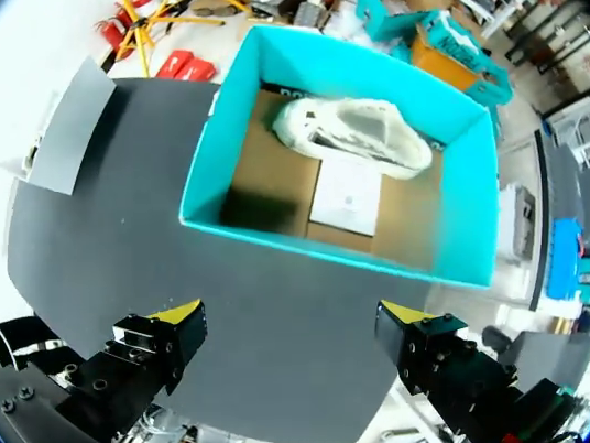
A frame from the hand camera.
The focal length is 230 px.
the white shoe at pixel x=352, y=132 vs the white paper sheet at pixel x=347, y=194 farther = the white paper sheet
the surface at x=230, y=389 observed depth = 334 mm
the surface at x=104, y=245 depth estimate = 341 mm
distance from the white paper sheet at pixel x=347, y=194 to the white shoe at pixel x=352, y=132 = 116 mm
